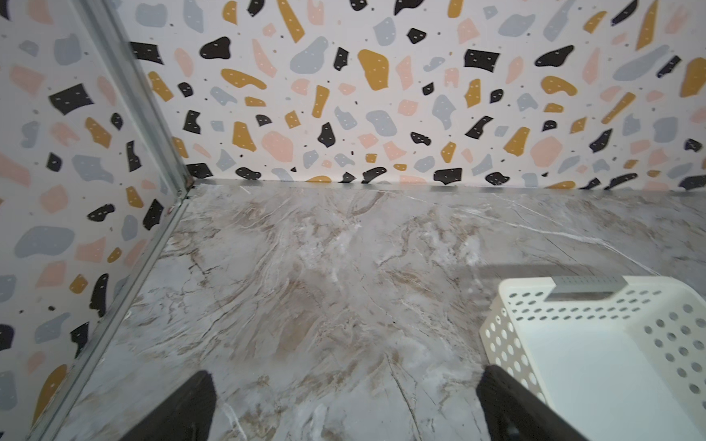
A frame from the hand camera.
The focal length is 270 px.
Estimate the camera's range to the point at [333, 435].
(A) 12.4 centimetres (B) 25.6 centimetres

B

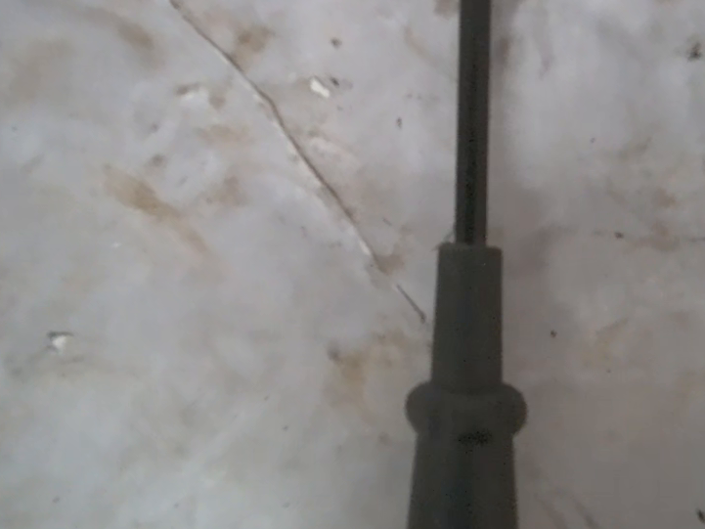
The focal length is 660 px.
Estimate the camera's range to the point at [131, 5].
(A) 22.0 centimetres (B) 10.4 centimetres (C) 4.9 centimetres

B

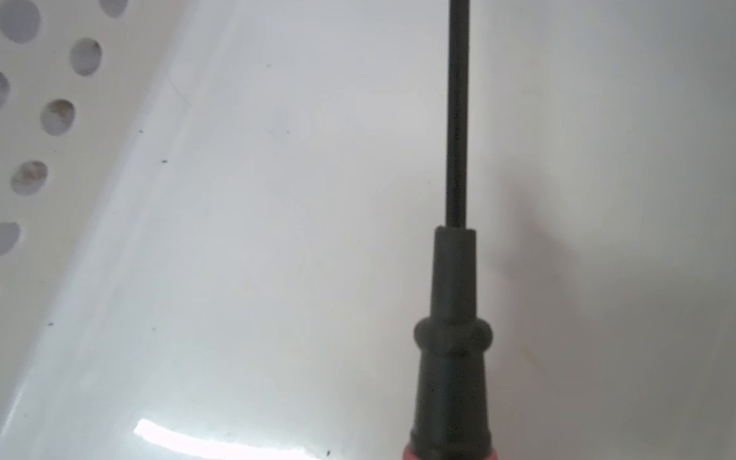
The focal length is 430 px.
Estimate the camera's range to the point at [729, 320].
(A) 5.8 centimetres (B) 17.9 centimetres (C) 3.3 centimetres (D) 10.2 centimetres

D

